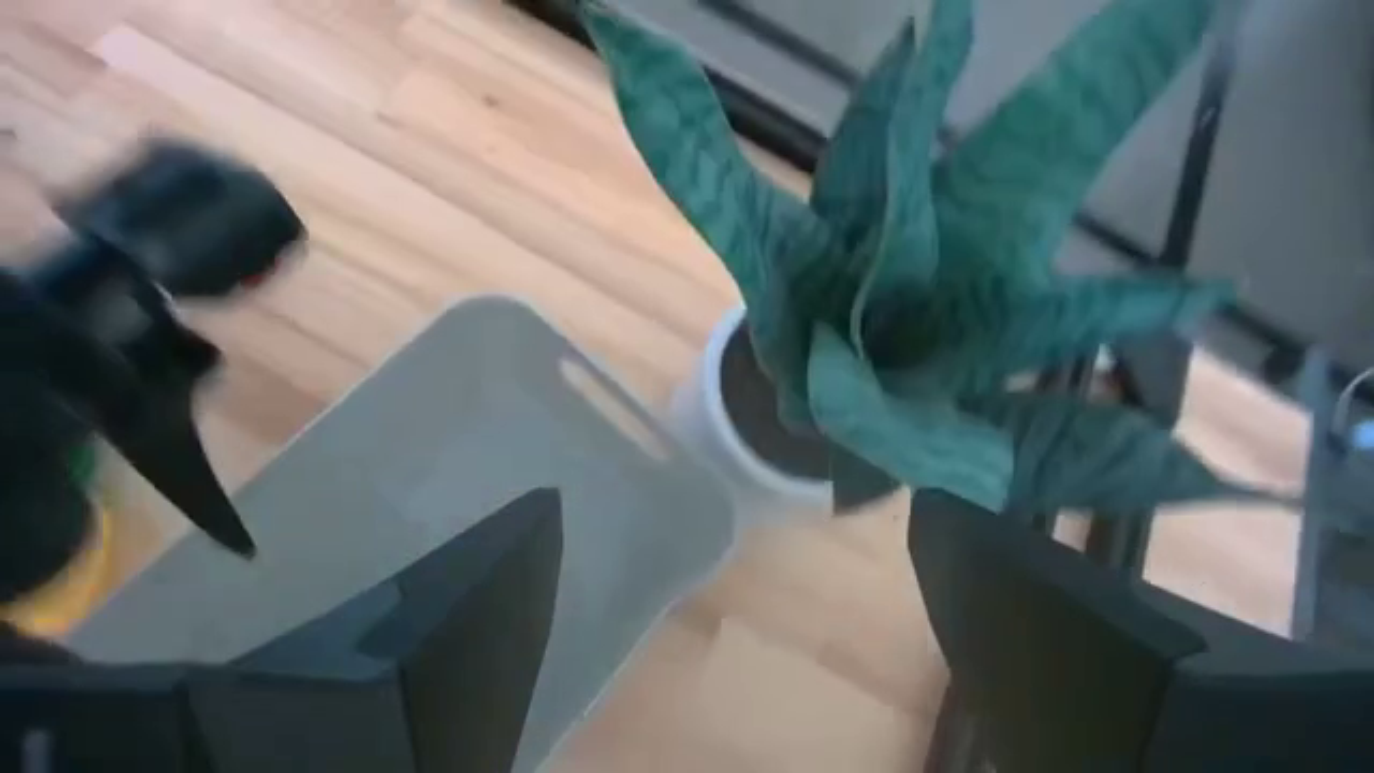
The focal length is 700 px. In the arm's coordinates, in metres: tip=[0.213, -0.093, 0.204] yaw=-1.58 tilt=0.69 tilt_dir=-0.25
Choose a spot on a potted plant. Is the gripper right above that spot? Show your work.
Potted plant: pixel (913, 303)
Spot straight below the gripper: (612, 576)
Error right in the picture ≈ 0.075 m
Error up in the picture ≈ 0.075 m
Picture right, in the arm's axes = (cos(yaw), sin(yaw)) = (cos(-1.58), sin(-1.58)) = (-0.009, -1.000)
Picture up, in the arm's axes = (-sin(yaw), cos(yaw)) = (1.000, -0.009)
Move = error right × picture right + error up × picture up = 0.075 × (-0.009, -1.000) + 0.075 × (1.000, -0.009) = (0.074, -0.076) m
New position = tip + move = (0.213, -0.093) + (0.074, -0.076) = (0.287, -0.169) m
Distance to move = √(0.074² + (-0.076)²) = 0.106 m
Lined up (within 0.02 m)? 0.106 ≥ 0.02, so no
